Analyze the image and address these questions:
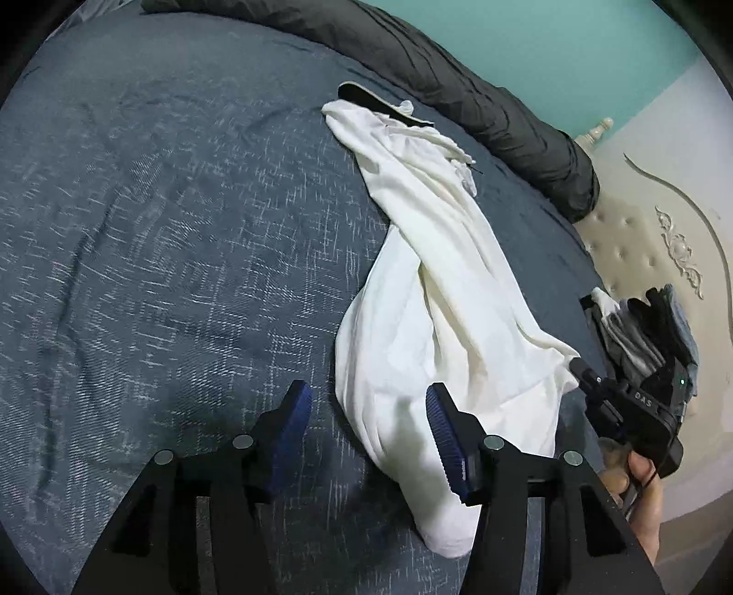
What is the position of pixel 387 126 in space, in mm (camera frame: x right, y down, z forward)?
(24, -228, 295)

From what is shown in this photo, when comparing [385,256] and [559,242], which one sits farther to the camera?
[559,242]

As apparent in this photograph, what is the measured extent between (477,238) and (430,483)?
22.3cm

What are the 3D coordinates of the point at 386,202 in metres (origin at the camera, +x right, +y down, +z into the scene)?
(0.016, -0.097, 0.238)

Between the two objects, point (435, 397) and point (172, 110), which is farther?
point (172, 110)

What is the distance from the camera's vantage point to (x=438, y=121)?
2.066 ft

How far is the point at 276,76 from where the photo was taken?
296mm

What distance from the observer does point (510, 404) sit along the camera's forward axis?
198 mm

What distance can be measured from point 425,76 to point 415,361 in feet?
2.783

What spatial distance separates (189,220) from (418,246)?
0.167 meters

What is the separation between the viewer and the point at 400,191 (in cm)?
23.9

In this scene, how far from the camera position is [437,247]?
0.723 feet

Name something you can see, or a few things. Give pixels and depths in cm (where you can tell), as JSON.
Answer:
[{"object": "white garment", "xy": [435, 275], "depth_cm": 20.5}, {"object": "wide bed", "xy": [138, 229], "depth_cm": 12.3}, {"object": "cream padded headboard", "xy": [642, 256]}, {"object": "long rolled dark grey blanket", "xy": [458, 78], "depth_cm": 63.5}]

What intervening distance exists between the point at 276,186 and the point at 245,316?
11.7cm

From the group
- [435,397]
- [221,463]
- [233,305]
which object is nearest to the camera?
[221,463]

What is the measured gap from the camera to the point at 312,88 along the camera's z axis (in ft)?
1.094

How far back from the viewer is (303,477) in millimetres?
123

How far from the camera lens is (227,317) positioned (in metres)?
0.140
